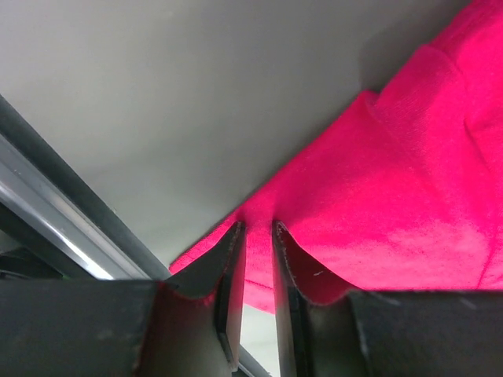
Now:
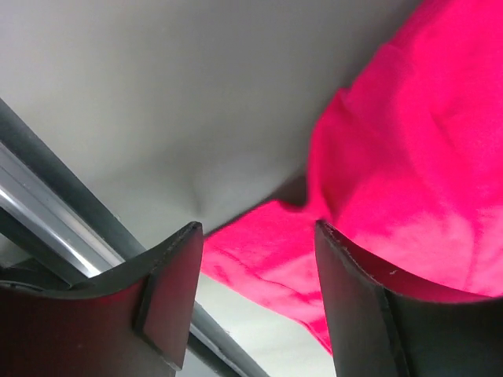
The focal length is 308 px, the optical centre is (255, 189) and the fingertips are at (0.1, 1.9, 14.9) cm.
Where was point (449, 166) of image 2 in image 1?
[474, 180]
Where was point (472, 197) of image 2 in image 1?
[493, 211]
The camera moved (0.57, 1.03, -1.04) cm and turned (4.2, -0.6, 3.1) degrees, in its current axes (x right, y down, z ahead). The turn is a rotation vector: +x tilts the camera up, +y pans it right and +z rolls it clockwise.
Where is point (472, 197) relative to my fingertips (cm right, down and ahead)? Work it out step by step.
In image 1: (493, 211)
Lens distortion: small
With the camera's turn undone = (493, 211) rotated by (-4.2, 0.6, -3.1) degrees = (501, 221)
Shift in x = 501 - 472 = 29 px
Pixels from centre = 501 - 255 = 246 px
Depth = (focal length · move right - pixels from centre · move ahead) / shift = (308 · 0.57 - 246 · (-1.04)) / 29 = (175.56 - (-255.84)) / 29 = 431.4 / 29 = 14.9 cm
Right of the camera ≈ 10.7 cm
Down from the camera ≈ 0.4 cm
Offset = (right, down, depth) - fingertips = (10.7, 0.4, 14.9) - (0.1, 1.9, 14.9) = (10.6, -1.5, 0.0) cm
Is that point where the fingertips would close? no
